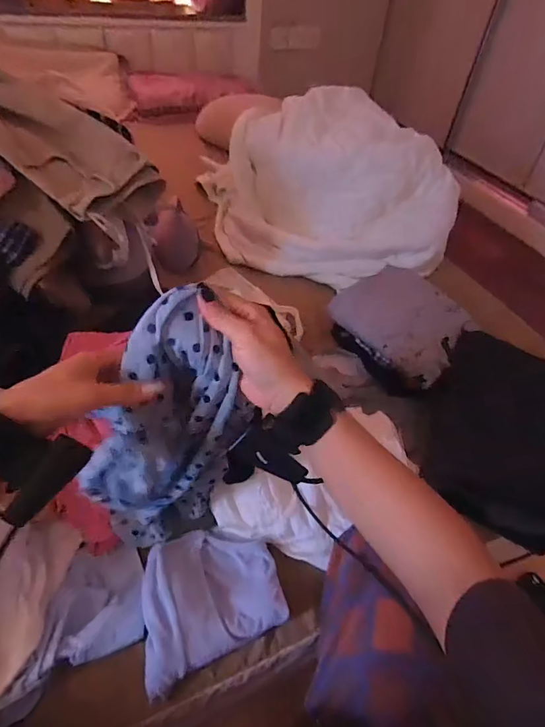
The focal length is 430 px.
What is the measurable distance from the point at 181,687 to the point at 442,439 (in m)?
0.53

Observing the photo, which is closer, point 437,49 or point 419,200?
point 419,200

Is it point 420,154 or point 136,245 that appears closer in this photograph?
point 136,245

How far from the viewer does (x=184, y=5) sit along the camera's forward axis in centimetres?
182.4

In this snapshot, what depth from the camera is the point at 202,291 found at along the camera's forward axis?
34.2 cm

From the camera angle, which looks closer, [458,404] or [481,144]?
[458,404]

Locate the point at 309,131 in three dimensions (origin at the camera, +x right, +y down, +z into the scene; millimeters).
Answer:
(88, -558, 1029)

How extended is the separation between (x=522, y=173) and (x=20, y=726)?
7.109 ft

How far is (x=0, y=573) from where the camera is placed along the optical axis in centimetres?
50.2

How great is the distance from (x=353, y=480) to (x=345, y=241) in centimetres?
76.4

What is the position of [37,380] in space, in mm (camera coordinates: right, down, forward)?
(-171, 12, 311)

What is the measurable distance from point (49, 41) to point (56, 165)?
5.079 feet

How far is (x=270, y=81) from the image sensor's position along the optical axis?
7.146 ft

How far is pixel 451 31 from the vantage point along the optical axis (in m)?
1.76

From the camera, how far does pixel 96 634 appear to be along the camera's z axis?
1.662 ft

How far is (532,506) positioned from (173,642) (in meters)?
0.54

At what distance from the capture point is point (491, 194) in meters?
1.82

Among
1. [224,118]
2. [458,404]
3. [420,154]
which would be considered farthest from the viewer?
[224,118]

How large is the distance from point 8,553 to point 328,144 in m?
1.00

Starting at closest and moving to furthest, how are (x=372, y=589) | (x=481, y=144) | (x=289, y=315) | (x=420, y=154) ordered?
1. (x=372, y=589)
2. (x=289, y=315)
3. (x=420, y=154)
4. (x=481, y=144)

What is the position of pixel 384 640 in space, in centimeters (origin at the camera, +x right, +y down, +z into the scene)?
(11.6, 28.7, 44.3)

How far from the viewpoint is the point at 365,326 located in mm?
807

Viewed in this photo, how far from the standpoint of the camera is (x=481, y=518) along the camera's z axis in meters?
0.68
